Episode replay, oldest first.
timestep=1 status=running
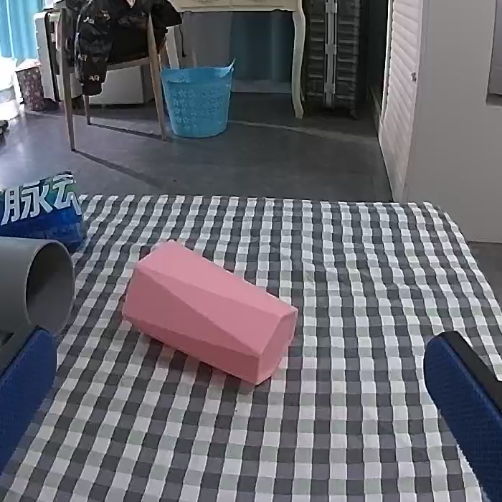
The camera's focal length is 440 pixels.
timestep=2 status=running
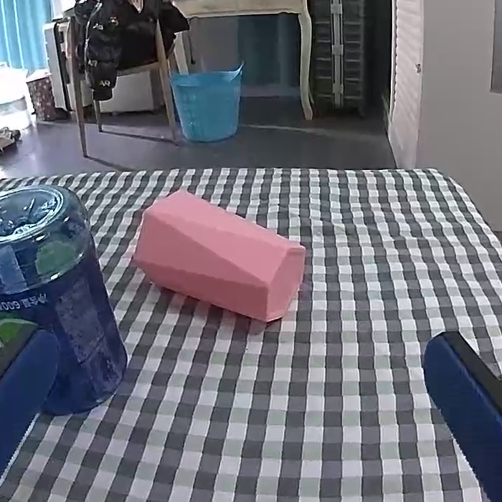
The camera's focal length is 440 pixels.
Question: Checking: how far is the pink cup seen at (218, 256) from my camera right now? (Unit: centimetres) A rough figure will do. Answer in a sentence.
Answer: From the viewpoint of this photo, the pink cup seen at (218, 256) is 26 centimetres away.

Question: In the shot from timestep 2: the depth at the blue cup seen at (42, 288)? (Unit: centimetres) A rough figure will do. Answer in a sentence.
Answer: Looking through the camera, the blue cup seen at (42, 288) is about 17 centimetres away.

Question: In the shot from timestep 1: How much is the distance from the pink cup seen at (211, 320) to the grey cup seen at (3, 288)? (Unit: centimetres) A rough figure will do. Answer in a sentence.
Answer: From the pink cup seen at (211, 320) to the grey cup seen at (3, 288) it is 14 centimetres.

